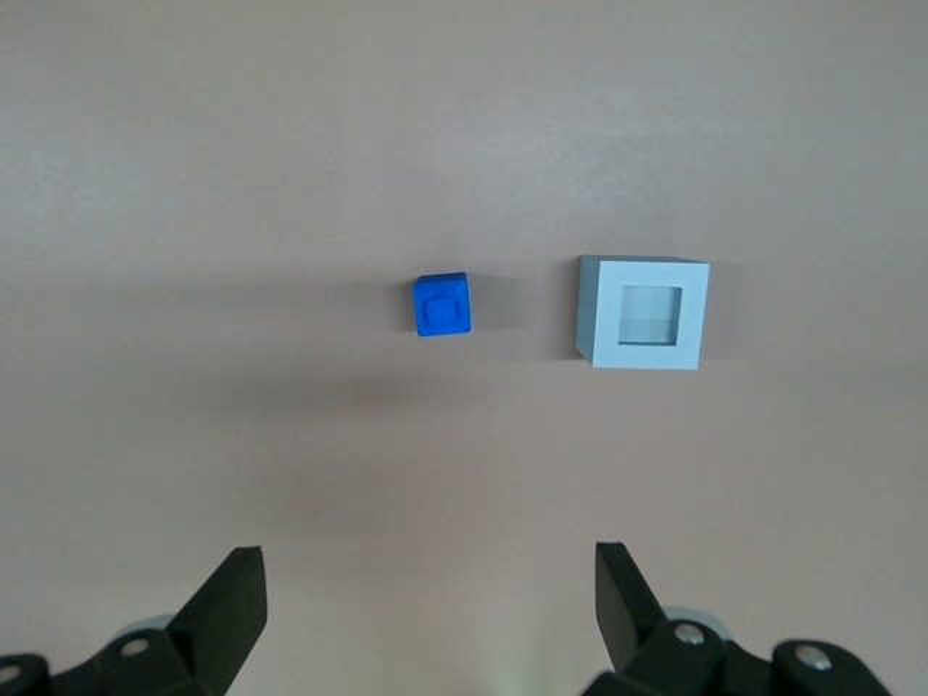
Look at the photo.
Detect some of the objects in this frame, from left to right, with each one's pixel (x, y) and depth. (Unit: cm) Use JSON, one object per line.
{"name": "blue cube", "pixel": [441, 302], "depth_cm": 46.5}
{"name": "light blue square block", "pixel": [634, 312], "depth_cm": 47.6}

